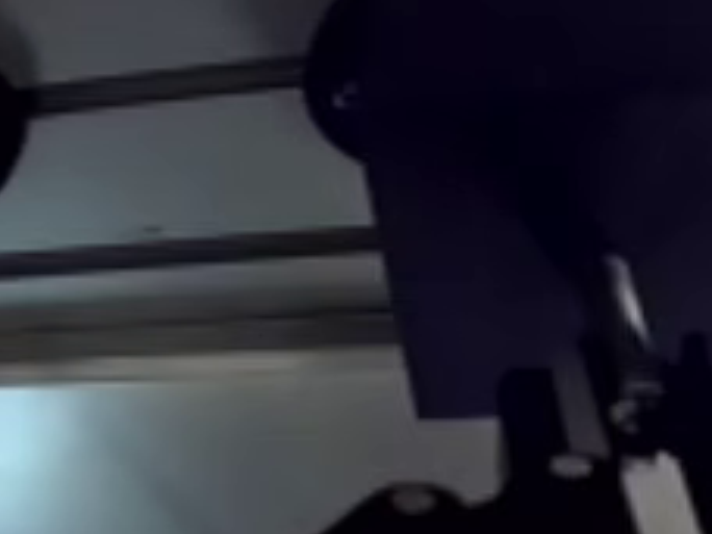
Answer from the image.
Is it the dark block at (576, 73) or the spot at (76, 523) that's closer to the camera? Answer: The dark block at (576, 73).
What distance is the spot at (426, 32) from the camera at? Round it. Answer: 20 centimetres.
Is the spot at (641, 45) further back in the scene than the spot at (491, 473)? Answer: No.
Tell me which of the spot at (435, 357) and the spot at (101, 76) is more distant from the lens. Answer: The spot at (101, 76).
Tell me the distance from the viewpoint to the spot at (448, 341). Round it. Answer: 22 centimetres.
